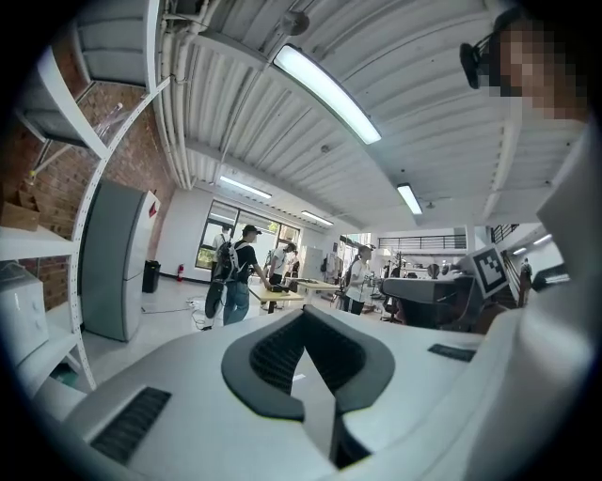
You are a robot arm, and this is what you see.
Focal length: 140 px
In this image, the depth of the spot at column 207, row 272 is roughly twelve feet.
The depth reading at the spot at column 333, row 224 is fifteen feet.
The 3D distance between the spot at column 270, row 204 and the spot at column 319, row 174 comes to eight feet.
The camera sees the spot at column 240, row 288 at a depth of five feet.
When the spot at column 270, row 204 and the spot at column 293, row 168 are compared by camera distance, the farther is the spot at column 270, row 204.
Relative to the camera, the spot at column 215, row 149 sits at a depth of seven feet.
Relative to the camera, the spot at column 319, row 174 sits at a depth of nine feet.
